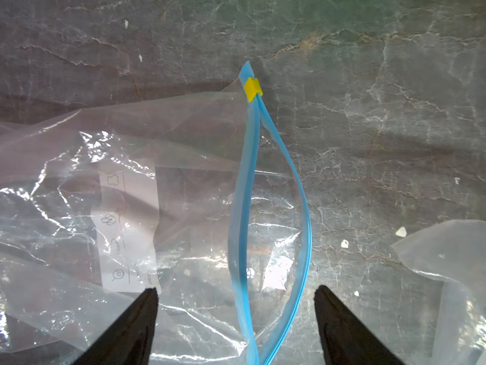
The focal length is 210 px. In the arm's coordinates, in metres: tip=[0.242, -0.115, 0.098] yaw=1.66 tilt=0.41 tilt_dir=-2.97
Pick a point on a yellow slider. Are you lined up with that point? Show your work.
Yellow slider: at (253, 89)
Spot straight below the gripper: (239, 235)
Offset right in the picture ≈ 0.011 m
Offset up in the picture ≈ 0.111 m
Picture right, in the arm's axes = (cos(yaw), sin(yaw)) = (cos(1.66), sin(1.66)) = (-0.089, 0.996)
Picture up, in the arm's axes = (-sin(yaw), cos(yaw)) = (-0.996, -0.089)
Move = offset right × picture right + offset up × picture up = 0.011 × (-0.089, 0.996) + 0.111 × (-0.996, -0.089) = (-0.112, 0.001) m
New position = tip + move = (0.242, -0.115) + (-0.112, 0.001) = (0.130, -0.114) m
Length of the move = √((-0.112)² + 0.001²) = 0.112 m
Lined up (within 0.02 m)? 0.112 ≥ 0.02, so no
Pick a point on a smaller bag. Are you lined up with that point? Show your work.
Smaller bag: at (72, 205)
Spot straight below the gripper: (239, 235)
Offset right in the picture ≈ -0.150 m
Offset up in the picture ≈ 0.025 m
Picture right, in the arm's axes = (cos(yaw), sin(yaw)) = (cos(1.66), sin(1.66)) = (-0.089, 0.996)
Picture up, in the arm's axes = (-sin(yaw), cos(yaw)) = (-0.996, -0.089)
Move = offset right × picture right + offset up × picture up = -0.150 × (-0.089, 0.996) + 0.025 × (-0.996, -0.089) = (-0.012, -0.152) m
New position = tip + move = (0.242, -0.115) + (-0.012, -0.152) = (0.230, -0.267) m
Length of the move = √((-0.012)² + (-0.152)²) = 0.152 m
Lined up (within 0.02 m)? 0.152 ≥ 0.02, so no
